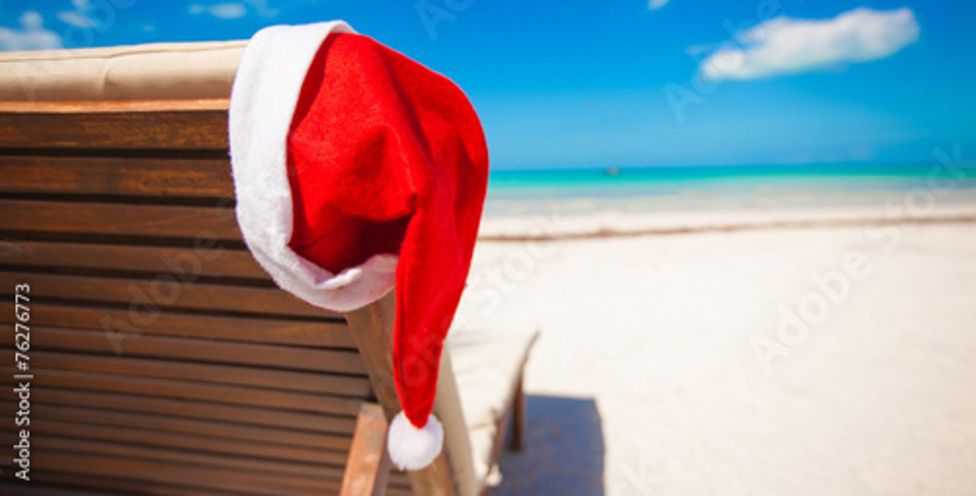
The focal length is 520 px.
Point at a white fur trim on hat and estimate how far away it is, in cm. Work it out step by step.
Location: (272, 176)
Edge pixels: (256, 34), (317, 305)
Span in pixels = √((317 - 256)² + (305 - 34)²) = 278 px
Real span ≈ 23.6 cm
Depth = focal length × real span / span in pixels = 520 × 23.6 / 278 = 44.1 cm
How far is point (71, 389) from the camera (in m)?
0.766
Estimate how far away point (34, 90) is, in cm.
47.0
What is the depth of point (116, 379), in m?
0.747
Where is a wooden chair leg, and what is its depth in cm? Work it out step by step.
Location: (518, 418)
Edge pixels: (516, 450), (520, 375)
Span in pixels = √((520 - 516)² + (450 - 375)²) = 75 px
Real span ≈ 21.6 cm
Depth = focal length × real span / span in pixels = 520 × 21.6 / 75 = 149.8 cm
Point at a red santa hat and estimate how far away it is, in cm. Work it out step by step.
Location: (360, 194)
Edge pixels: (301, 26), (438, 452)
Span in pixels = √((438 - 301)² + (452 - 26)²) = 447 px
Real span ≈ 38.7 cm
Depth = focal length × real span / span in pixels = 520 × 38.7 / 447 = 45.0 cm
